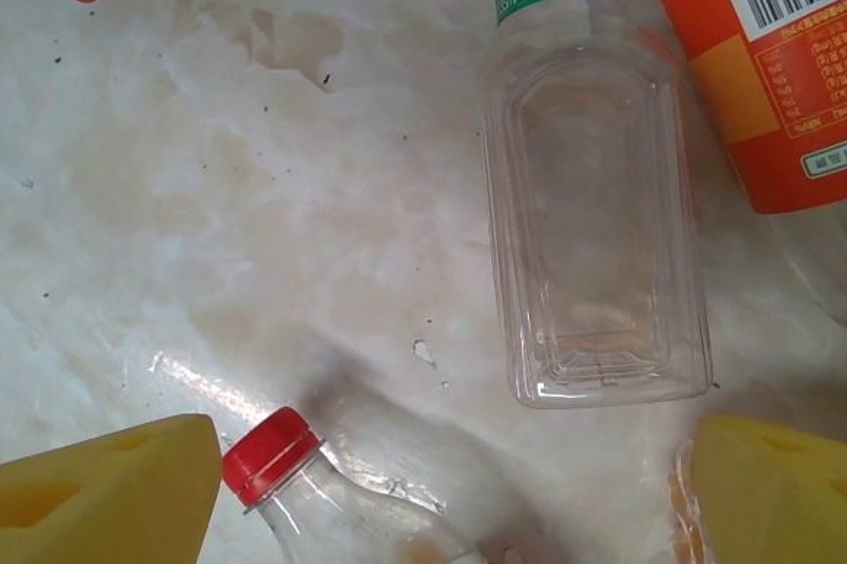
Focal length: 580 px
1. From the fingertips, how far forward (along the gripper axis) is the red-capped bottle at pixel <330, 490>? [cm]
8.2 centimetres.
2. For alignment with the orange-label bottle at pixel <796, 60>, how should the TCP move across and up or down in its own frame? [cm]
Right: 8.8 centimetres, up: 4.7 centimetres.
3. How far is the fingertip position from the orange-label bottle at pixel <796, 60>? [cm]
12.9 centimetres.
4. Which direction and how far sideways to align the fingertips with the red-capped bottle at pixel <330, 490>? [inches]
Left: 1.8 inches.
